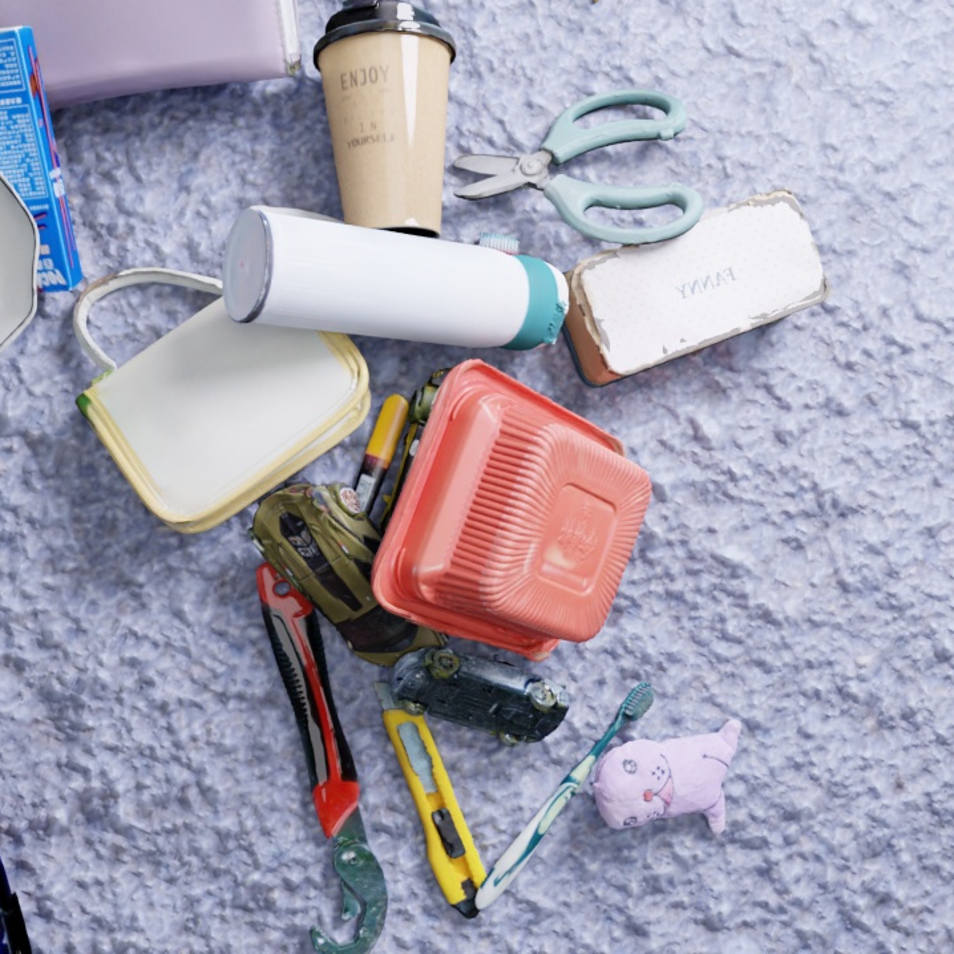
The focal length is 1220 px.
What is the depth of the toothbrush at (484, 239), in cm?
82.1
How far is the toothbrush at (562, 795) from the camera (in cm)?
82.1
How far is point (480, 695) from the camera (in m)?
0.784
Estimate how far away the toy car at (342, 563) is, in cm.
78.0
